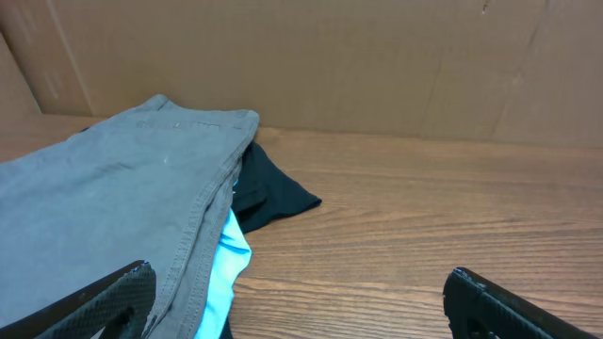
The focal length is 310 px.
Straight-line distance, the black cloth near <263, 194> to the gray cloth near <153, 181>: 5.2 inches.
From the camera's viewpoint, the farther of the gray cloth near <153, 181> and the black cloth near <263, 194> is the black cloth.
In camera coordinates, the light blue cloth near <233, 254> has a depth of 12.3 inches.
